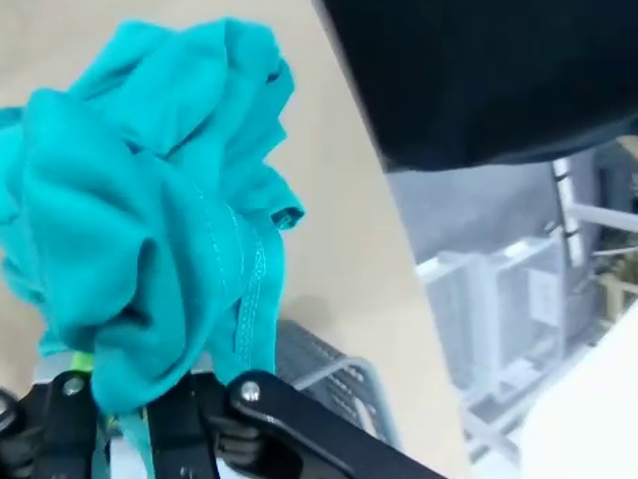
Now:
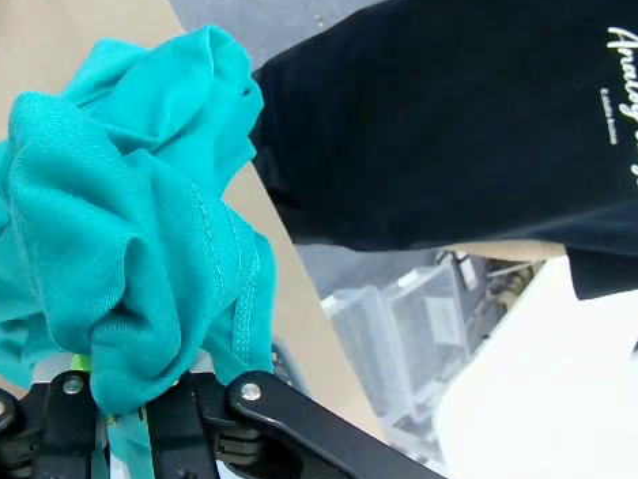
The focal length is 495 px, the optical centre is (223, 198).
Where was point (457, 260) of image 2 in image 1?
[567, 234]
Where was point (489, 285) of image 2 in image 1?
[592, 264]
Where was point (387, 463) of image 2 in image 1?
on the gripper
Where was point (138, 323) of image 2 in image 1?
moved
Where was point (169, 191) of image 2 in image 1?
moved
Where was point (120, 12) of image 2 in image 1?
out of view
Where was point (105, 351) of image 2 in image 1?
moved
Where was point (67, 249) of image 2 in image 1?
moved
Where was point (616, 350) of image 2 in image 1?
out of view
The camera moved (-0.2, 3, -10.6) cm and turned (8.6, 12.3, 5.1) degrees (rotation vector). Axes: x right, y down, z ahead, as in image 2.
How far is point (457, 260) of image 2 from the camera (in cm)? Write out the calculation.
Same point in image 1: (567, 234)
Lens distortion: too large to triangulate
Estimated depth ≈ 191.0 cm
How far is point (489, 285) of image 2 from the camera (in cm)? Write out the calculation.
Same point in image 1: (592, 264)
Lens distortion: too large to triangulate
Estimated depth ≈ 201.0 cm
